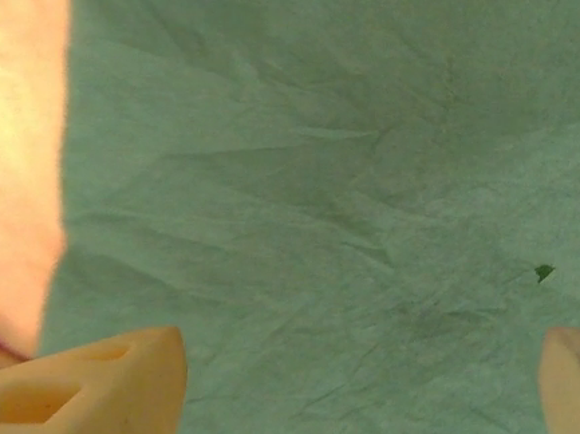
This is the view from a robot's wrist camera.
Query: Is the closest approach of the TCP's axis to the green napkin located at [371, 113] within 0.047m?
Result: yes
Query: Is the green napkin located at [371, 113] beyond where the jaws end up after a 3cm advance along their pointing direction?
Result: yes
